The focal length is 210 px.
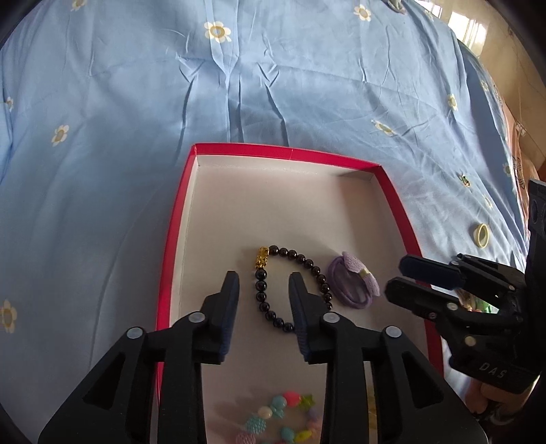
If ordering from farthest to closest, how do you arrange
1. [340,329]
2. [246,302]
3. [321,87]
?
[321,87]
[246,302]
[340,329]

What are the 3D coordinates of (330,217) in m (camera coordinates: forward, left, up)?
(0.191, -0.063, 0.007)

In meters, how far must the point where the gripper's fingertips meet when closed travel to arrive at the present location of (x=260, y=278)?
0.018

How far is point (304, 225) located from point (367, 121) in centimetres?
25.1

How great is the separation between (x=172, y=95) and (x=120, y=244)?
24.1cm

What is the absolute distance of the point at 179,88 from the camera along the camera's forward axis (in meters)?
0.257

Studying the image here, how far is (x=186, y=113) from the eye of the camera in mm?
261

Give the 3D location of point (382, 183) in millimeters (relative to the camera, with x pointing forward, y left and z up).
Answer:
(211, -136, 47)

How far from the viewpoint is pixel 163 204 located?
172mm

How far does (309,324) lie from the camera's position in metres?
0.076

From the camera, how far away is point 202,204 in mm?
179

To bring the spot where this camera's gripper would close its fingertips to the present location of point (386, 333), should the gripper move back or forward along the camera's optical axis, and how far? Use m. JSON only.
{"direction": "back", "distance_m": 0.068}

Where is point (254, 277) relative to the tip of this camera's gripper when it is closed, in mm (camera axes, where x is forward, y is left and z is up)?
(22, 7, -4)

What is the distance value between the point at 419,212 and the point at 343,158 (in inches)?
4.99

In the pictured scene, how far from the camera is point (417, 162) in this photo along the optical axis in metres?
0.265

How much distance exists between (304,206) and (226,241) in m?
0.080

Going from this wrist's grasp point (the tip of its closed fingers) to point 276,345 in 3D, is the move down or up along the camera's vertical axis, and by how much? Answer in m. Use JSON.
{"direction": "down", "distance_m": 0.048}

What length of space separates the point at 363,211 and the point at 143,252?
20.8 centimetres

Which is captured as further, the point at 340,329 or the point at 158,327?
the point at 158,327

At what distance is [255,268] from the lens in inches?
6.15

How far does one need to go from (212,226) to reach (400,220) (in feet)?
0.600

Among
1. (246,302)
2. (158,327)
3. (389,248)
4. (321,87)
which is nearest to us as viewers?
(158,327)

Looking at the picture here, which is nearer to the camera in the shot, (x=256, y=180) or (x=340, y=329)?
(x=340, y=329)

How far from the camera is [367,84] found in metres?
0.310

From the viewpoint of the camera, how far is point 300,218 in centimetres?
18.6

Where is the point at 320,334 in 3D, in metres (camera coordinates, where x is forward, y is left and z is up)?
(0.073, -0.023, -0.043)
